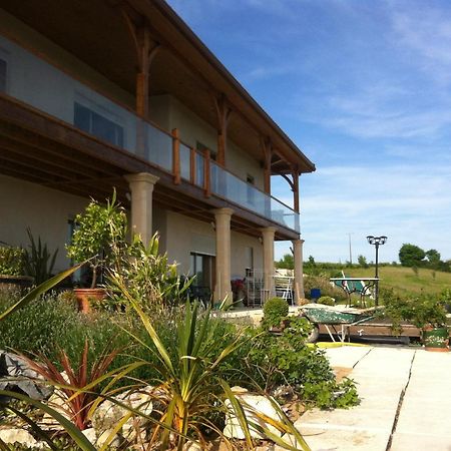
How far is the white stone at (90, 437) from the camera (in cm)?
374.4
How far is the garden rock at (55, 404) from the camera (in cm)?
398.8
